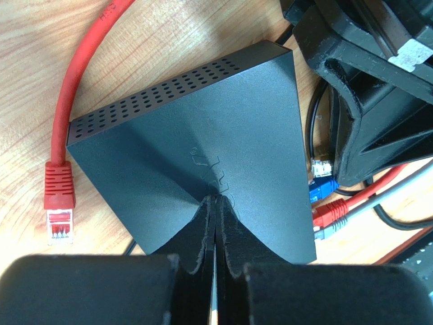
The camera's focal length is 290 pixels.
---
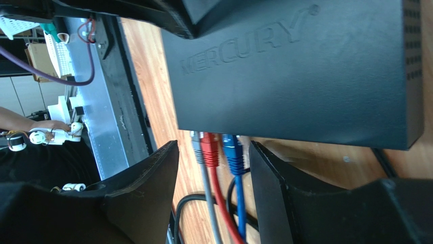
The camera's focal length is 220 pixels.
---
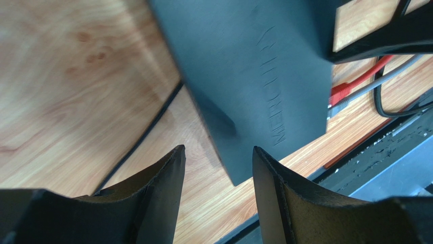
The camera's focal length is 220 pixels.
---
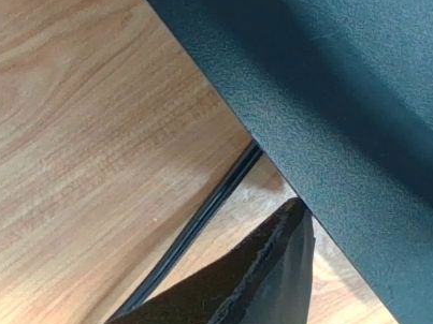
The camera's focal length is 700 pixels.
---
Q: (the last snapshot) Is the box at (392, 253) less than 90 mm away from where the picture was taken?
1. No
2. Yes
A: 1. No
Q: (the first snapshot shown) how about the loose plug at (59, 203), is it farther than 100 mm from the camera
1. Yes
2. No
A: 1. Yes
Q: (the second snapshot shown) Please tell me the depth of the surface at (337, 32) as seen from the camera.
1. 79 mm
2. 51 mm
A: 1. 79 mm
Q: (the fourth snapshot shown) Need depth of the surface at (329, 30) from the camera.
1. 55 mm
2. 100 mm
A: 2. 100 mm
